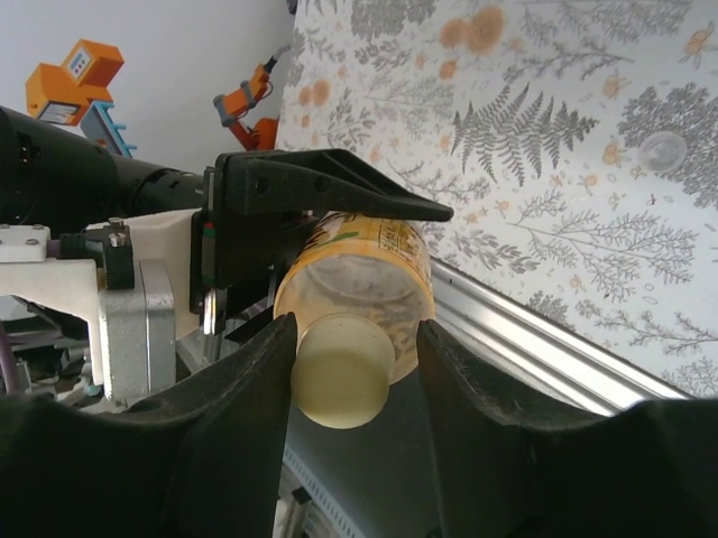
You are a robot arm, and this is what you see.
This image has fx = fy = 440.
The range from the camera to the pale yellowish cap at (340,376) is 13 centimetres.
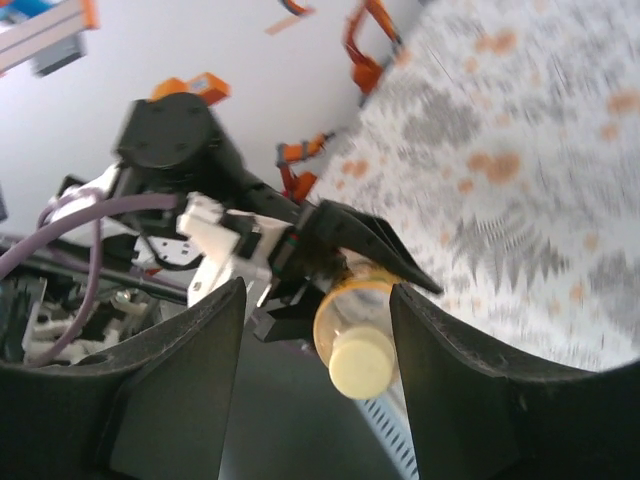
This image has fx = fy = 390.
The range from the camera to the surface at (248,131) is 80 centimetres.
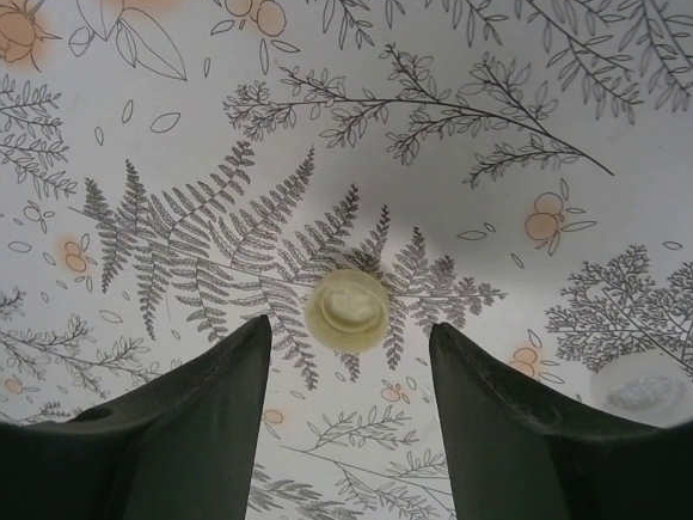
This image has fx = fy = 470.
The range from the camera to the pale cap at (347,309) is 17 centimetres.
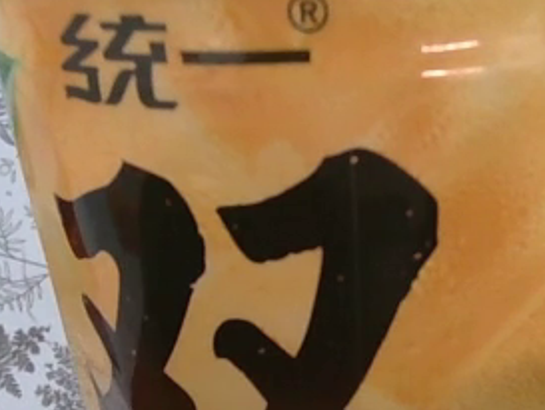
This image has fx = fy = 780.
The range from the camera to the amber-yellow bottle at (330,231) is 6 centimetres.
